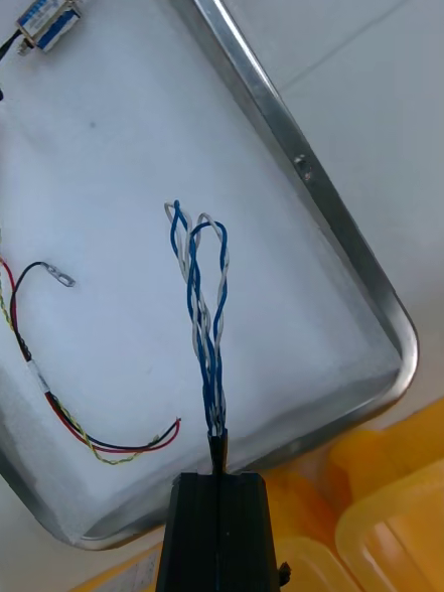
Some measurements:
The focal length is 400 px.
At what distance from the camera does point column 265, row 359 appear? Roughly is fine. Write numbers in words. twenty-four centimetres
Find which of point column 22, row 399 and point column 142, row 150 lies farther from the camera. point column 22, row 399
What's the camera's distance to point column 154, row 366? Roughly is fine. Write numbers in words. twenty-five centimetres
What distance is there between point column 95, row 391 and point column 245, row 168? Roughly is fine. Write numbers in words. seventeen centimetres
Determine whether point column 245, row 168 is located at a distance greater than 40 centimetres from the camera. no
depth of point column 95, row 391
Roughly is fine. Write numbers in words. twenty-six centimetres
